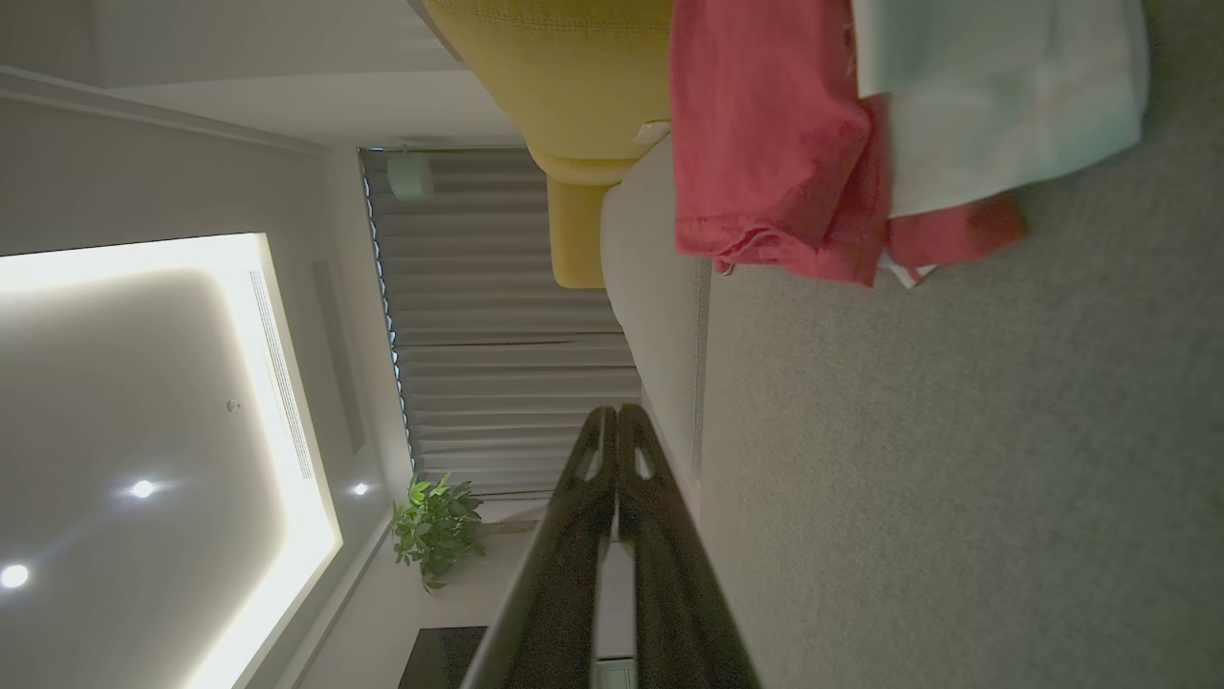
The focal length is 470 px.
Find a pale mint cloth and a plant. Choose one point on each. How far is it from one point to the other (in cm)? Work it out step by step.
Pale mint cloth: pixel (1014, 111), depth ≈ 10.6 cm
Plant: pixel (435, 518), depth ≈ 353.5 cm
Difference in the image plane ≈ 179.8 cm
Depth difference = 353.5 - 10.6 = 342.9 cm
Straight-line distance = √(difference in the image plane² + depth difference²) = √(179.8² + 342.9²) = 387.2 cm
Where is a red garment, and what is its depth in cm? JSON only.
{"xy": [779, 140], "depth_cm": 15.7}
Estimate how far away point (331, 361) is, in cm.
356.1
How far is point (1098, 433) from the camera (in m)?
0.105
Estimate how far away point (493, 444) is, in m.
4.291
